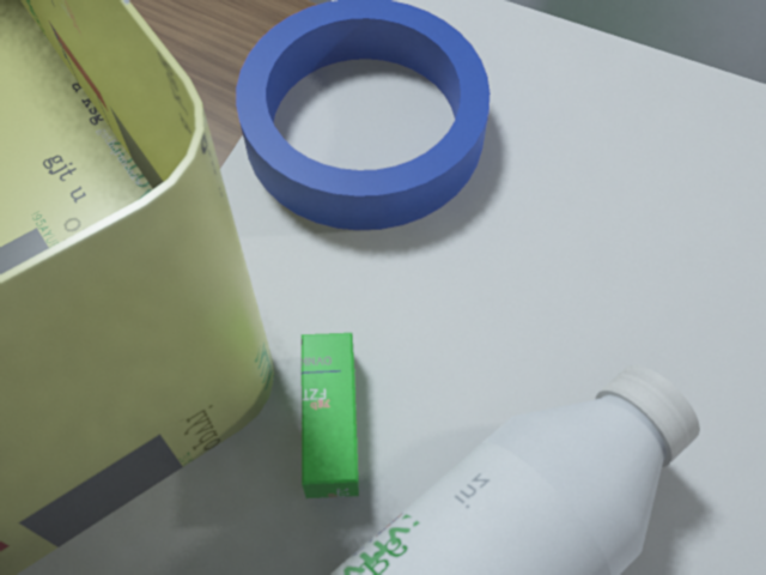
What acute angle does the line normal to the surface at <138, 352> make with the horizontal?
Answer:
0°
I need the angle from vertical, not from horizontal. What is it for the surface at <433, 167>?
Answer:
90°
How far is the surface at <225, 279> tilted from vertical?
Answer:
0°
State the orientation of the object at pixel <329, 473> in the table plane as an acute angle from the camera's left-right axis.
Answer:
87°
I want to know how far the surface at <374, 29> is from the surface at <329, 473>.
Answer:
188 millimeters
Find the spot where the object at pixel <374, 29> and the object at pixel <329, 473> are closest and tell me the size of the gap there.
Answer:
52 millimeters
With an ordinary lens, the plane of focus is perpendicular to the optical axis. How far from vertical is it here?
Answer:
62°
